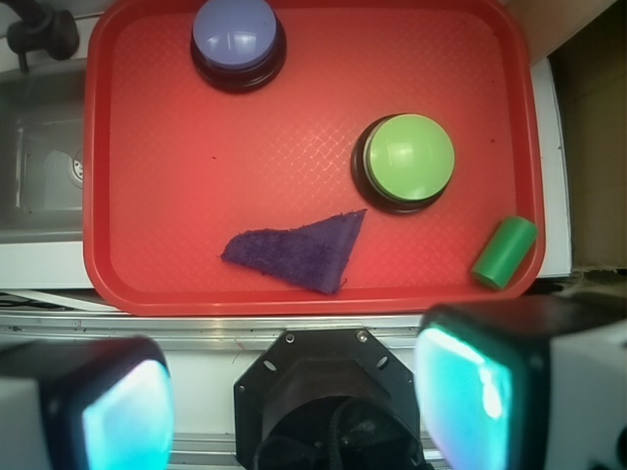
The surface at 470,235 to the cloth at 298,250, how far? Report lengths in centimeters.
Around 16.2 cm
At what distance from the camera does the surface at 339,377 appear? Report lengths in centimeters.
Around 22.8 cm
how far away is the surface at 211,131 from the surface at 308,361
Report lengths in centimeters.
Around 21.7 cm
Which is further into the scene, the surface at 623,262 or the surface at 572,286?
The surface at 572,286
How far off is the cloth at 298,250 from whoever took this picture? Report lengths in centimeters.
Around 28.0 cm
